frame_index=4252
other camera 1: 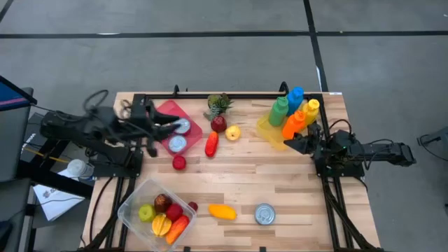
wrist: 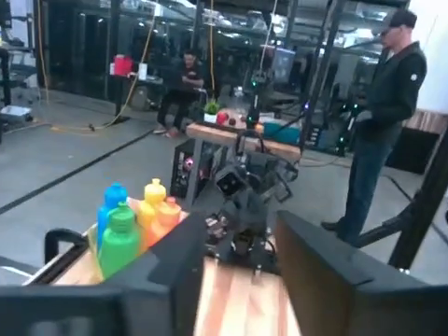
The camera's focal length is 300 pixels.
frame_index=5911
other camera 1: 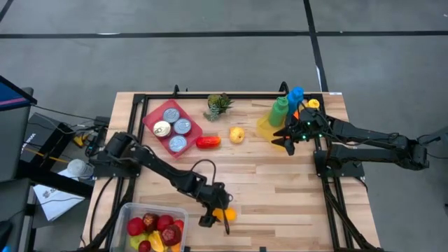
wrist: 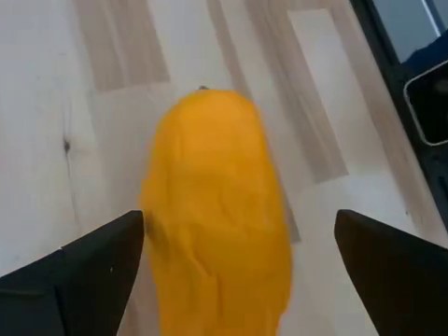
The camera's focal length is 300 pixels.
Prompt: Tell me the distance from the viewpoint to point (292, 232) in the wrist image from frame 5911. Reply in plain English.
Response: Relative to the camera, point (292, 232) in the wrist image from frame 5911 sits at a depth of 6.5 inches.

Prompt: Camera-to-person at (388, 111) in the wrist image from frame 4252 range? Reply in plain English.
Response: Looking through the camera, the person at (388, 111) in the wrist image from frame 4252 is about 75.9 inches away.

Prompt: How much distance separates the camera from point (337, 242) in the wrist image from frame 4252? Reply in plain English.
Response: Point (337, 242) in the wrist image from frame 4252 has a depth from the camera of 3.1 inches.

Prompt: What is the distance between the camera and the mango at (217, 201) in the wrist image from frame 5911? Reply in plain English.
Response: The camera is separated from the mango at (217, 201) in the wrist image from frame 5911 by 4.3 inches.

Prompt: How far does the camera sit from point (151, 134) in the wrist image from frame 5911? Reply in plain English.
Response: Point (151, 134) in the wrist image from frame 5911 has a depth from the camera of 6.1 inches.

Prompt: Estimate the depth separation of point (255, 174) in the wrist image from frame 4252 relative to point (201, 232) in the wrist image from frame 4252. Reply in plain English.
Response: Measured from the camera, point (255, 174) in the wrist image from frame 4252 sits behind point (201, 232) in the wrist image from frame 4252 by 22.2 inches.

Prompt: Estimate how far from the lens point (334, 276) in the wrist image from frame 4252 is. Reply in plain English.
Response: The camera is separated from point (334, 276) in the wrist image from frame 4252 by 2.6 inches.

